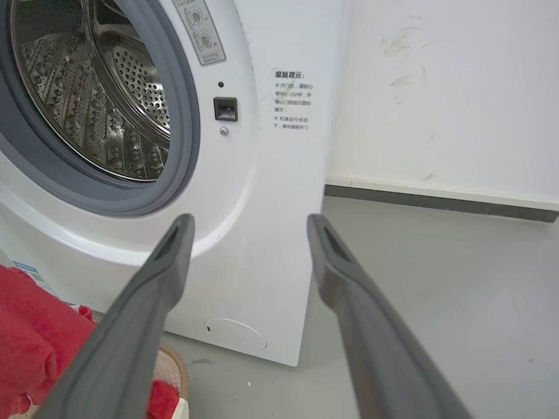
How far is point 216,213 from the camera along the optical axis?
348mm

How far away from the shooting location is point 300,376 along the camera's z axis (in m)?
0.532

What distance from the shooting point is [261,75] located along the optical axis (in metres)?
0.226

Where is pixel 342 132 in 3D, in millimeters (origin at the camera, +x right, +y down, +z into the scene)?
(179, -225, 850)

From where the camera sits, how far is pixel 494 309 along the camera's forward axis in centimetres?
66.0

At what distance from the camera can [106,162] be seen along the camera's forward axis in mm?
480

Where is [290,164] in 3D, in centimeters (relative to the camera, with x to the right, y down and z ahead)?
(0.9, -4.3, 26.9)

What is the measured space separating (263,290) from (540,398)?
53.9 cm

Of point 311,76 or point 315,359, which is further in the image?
point 315,359

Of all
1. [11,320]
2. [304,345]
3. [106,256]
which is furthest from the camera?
[304,345]

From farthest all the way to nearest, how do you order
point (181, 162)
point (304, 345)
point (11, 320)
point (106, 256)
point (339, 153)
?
point (339, 153) → point (304, 345) → point (106, 256) → point (181, 162) → point (11, 320)

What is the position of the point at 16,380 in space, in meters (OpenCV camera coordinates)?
(-0.215, 0.142, 0.202)

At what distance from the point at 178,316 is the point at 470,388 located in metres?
0.535

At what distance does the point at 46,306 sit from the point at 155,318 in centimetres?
24.5

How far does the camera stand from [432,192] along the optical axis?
0.893m

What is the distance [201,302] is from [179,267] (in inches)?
15.67

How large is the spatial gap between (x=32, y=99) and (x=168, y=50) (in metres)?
0.336

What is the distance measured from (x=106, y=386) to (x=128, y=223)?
1.298 ft

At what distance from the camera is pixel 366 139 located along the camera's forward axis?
33.76 inches

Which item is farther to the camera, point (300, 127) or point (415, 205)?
point (415, 205)

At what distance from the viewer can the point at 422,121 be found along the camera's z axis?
79.4 centimetres

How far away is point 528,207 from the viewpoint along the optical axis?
2.844 feet

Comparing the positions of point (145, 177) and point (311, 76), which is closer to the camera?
point (311, 76)
